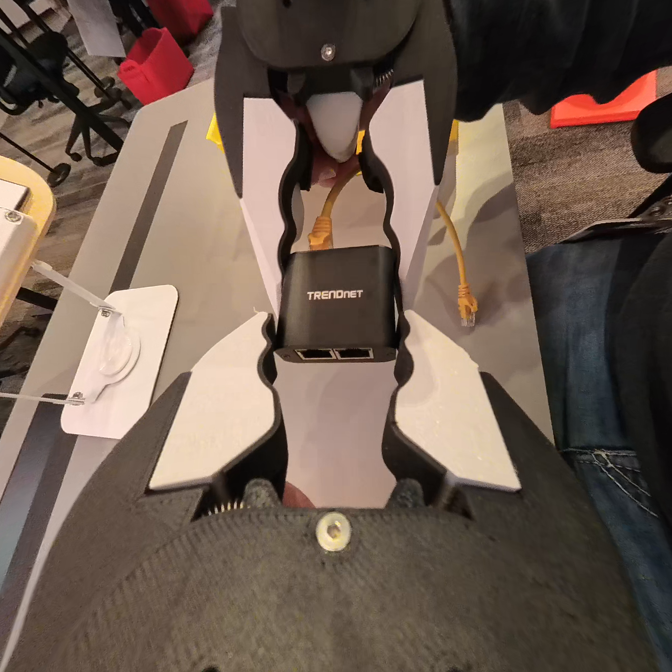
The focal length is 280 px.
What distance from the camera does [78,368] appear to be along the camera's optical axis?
0.441 metres

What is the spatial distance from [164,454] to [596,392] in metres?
0.318

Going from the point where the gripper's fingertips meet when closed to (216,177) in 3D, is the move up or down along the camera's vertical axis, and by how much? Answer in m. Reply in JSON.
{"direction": "up", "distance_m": 0.269}

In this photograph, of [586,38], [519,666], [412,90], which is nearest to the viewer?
[519,666]

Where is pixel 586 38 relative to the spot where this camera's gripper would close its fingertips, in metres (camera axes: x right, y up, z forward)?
(0.162, 0.182, 0.040)

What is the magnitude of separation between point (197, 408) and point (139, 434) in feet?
0.045

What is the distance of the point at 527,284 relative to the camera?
274mm

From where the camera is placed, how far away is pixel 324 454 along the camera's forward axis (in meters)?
0.284

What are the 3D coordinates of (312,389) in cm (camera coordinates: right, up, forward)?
(-2.6, -5.9, 31.0)

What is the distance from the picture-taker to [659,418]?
0.192 meters

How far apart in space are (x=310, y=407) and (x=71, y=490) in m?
0.354

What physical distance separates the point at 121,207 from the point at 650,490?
0.832 metres

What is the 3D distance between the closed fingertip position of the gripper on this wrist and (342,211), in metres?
0.282

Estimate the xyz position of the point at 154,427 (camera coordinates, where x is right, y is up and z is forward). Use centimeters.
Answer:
(-4.6, -2.3, 7.2)

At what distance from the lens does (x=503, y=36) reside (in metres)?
0.171

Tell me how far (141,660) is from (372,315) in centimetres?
10.2

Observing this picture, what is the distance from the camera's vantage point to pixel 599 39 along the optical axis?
0.600 ft

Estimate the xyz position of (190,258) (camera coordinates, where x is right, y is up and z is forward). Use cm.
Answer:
(-23.1, 12.4, 44.8)

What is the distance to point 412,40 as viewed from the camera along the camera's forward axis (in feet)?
0.371

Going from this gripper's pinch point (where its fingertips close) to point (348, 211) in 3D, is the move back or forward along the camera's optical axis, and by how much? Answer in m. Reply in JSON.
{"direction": "forward", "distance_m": 0.232}

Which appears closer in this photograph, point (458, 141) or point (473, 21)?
point (473, 21)

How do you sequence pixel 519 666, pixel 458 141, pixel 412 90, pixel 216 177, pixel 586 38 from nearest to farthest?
pixel 519 666 < pixel 412 90 < pixel 586 38 < pixel 458 141 < pixel 216 177

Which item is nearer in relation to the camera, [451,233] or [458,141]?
[451,233]

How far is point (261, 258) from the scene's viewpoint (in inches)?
5.56

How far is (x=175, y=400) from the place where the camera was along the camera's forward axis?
0.260ft

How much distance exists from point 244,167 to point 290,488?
27.6 cm

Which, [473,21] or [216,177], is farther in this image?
[216,177]
